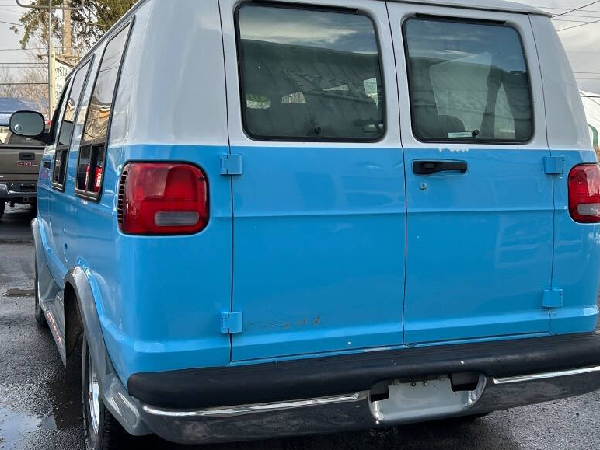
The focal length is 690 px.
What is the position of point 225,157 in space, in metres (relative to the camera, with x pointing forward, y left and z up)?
(2.46, 0.27, 0.24)

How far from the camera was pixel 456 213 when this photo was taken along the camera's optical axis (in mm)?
2801

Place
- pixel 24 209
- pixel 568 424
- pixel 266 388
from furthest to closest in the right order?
pixel 24 209 > pixel 568 424 > pixel 266 388

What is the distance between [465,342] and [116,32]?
2147 millimetres

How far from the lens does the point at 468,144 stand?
2859 mm

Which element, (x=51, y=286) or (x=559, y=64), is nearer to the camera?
(x=559, y=64)

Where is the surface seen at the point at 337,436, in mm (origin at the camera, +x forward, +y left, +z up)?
(3608, -193, -1089)

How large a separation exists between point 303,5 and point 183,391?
5.08ft

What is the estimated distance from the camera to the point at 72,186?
3520 millimetres

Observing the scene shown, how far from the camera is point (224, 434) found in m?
2.46

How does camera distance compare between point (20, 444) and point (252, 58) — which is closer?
point (252, 58)

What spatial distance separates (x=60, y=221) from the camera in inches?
157

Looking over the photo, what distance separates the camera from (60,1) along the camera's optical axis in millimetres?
35323

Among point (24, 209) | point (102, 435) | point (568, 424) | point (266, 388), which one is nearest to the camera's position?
point (266, 388)

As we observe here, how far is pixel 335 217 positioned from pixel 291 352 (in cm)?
53

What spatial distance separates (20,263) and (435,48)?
23.2 ft

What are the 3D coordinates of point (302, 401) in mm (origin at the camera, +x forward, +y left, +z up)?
(2510, -9, -634)

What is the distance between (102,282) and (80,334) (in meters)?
0.86

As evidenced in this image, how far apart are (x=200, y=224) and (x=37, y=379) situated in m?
2.58

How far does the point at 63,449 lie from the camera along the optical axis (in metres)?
3.41

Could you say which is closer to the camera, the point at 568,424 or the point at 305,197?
the point at 305,197

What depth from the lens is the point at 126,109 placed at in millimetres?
2599

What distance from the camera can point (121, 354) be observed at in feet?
8.28
